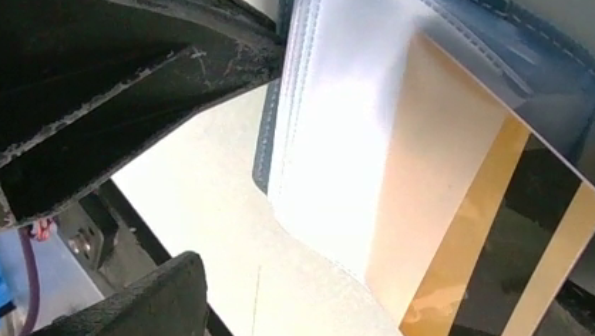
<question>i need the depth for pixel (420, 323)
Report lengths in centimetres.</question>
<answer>14.9 centimeters</answer>
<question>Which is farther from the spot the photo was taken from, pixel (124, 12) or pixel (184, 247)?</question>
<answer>pixel (184, 247)</answer>
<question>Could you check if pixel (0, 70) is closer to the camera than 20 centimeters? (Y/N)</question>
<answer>Y</answer>
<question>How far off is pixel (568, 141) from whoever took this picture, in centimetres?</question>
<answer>10.5 centimeters</answer>
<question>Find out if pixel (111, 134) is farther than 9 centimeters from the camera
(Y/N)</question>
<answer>Y</answer>
